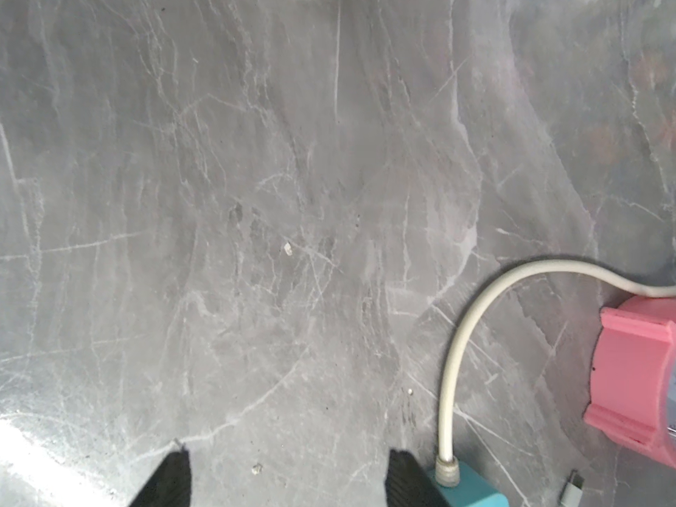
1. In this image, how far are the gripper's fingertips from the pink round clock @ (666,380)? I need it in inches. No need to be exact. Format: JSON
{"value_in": 11}
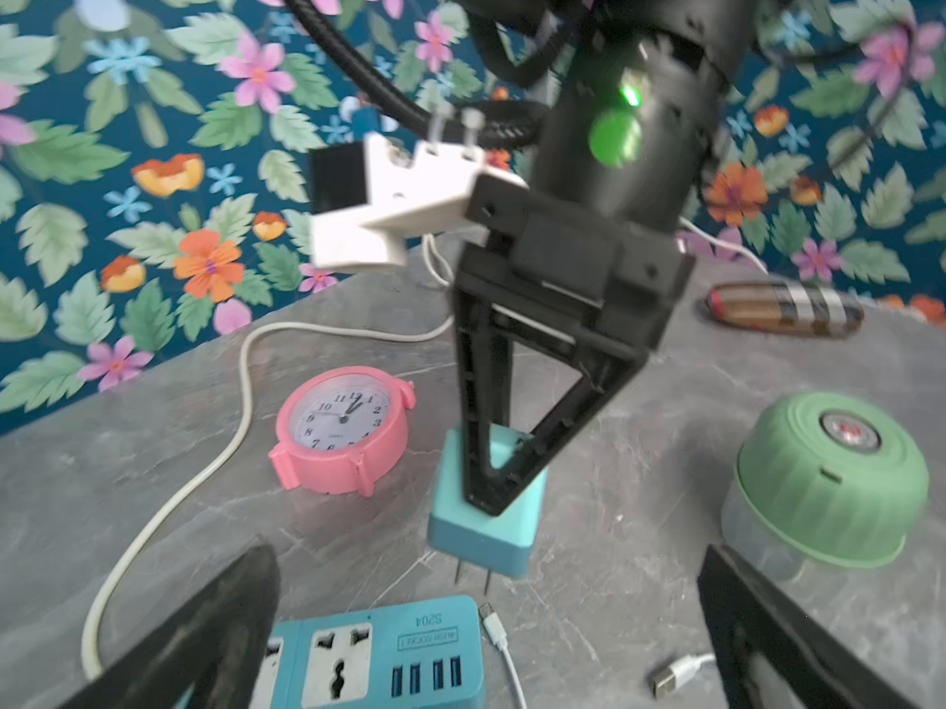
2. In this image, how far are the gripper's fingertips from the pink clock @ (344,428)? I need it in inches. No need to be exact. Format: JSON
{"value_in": 12}
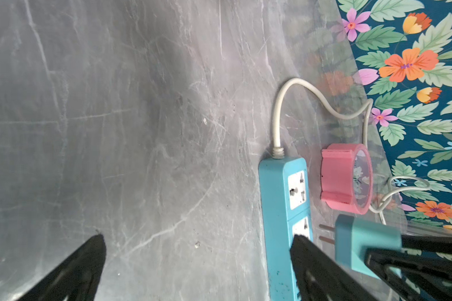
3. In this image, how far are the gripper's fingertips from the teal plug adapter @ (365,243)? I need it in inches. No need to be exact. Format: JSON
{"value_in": 7}
